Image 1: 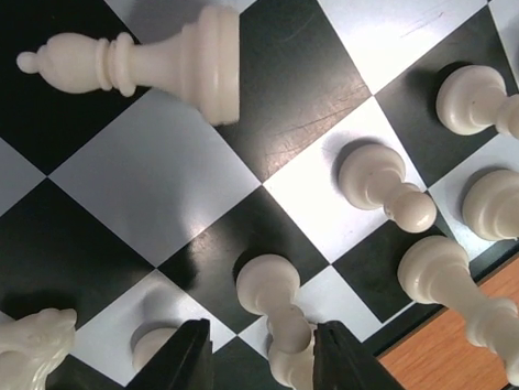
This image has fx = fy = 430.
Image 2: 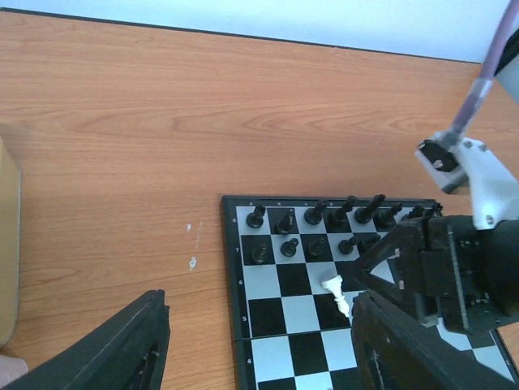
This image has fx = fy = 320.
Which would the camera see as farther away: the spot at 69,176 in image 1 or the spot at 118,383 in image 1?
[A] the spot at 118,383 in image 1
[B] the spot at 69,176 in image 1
A
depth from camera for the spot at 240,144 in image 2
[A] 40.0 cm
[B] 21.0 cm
A
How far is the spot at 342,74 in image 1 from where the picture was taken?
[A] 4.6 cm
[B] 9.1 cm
B
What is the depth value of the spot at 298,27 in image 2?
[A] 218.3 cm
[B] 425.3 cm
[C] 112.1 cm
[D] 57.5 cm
D
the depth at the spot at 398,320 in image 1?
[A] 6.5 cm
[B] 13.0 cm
B
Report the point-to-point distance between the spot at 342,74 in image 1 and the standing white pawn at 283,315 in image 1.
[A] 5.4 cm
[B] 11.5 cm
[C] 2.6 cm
A
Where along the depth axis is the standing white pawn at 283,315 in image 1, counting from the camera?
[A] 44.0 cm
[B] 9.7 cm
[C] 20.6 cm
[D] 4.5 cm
B
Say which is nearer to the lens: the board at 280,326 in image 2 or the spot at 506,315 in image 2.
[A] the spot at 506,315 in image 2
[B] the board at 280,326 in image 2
A
